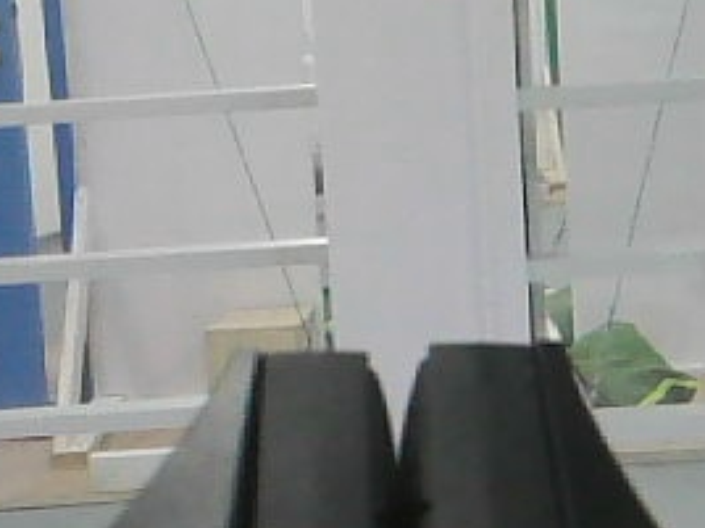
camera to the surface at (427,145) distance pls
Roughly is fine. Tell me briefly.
Roughly 497 mm.
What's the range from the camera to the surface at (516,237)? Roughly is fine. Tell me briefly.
About 510 mm from the camera.
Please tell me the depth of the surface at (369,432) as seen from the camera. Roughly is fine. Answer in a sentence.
I'd say 98 mm.
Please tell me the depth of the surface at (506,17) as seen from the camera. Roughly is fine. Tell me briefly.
About 525 mm from the camera.
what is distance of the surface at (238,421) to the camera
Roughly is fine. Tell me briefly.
About 100 mm.
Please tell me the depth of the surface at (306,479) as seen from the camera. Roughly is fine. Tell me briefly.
Estimated at 93 mm.
